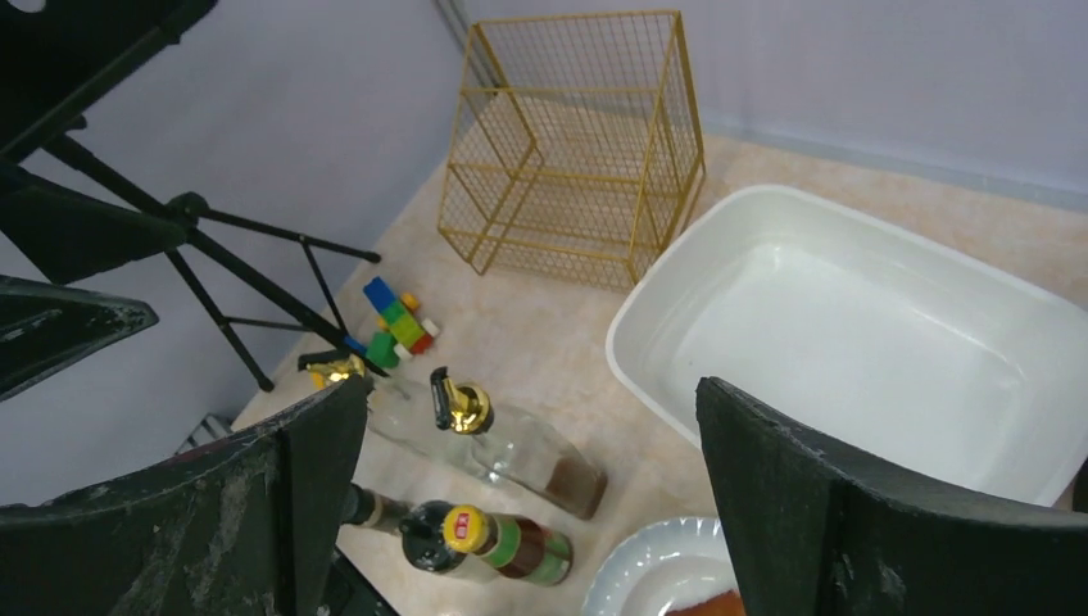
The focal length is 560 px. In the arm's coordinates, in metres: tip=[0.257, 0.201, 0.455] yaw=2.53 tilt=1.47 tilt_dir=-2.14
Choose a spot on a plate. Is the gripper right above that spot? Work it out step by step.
Plate: at (666, 570)
Going straight down, the gripper lands at: (705, 592)
Offset right in the image ≈ -0.031 m
Offset up in the image ≈ 0.018 m
Image right, in the arm's axes = (cos(yaw), sin(yaw)) = (cos(2.53), sin(2.53)) = (-0.819, 0.574)
Image up, in the arm's axes = (-sin(yaw), cos(yaw)) = (-0.574, -0.819)
Move = offset right × image right + offset up × image up = -0.031 × (-0.819, 0.574) + 0.018 × (-0.574, -0.819) = (0.015, -0.033) m
New position = tip + move = (0.257, 0.201) + (0.015, -0.033) = (0.272, 0.168) m
Distance to move = √(0.015² + (-0.033)²) = 0.036 m
Lined up (within 0.02 m)? 0.036 ≥ 0.02, so no
